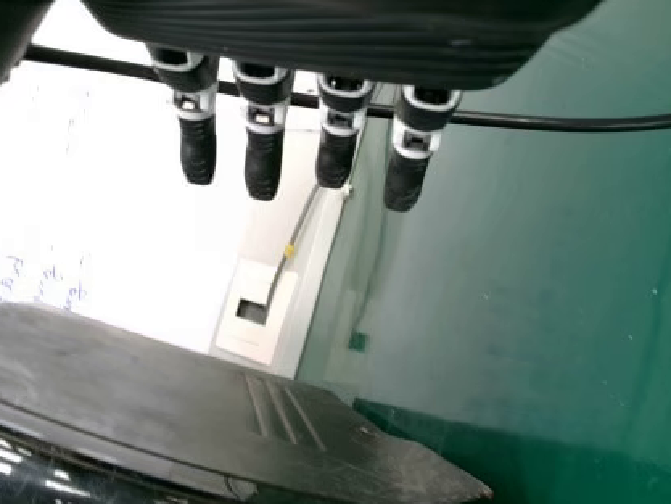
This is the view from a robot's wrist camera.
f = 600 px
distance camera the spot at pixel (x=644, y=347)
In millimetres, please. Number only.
178

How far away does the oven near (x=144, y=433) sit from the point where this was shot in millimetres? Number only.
207

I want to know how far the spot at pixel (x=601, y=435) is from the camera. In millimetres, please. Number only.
184

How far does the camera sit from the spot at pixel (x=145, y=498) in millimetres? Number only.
169

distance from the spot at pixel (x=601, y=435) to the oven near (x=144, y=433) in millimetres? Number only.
158

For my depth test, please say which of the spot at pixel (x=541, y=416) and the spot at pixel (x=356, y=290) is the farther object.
spot at pixel (x=356, y=290)

